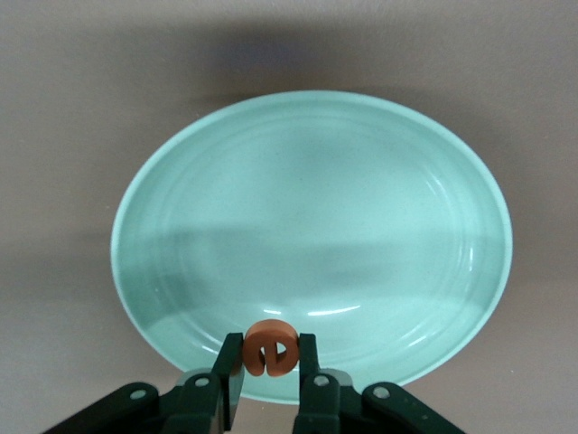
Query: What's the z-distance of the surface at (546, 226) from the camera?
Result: 190 millimeters.
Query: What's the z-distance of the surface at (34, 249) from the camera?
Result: 195 millimeters.
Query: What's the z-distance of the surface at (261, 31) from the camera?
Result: 142 millimeters.
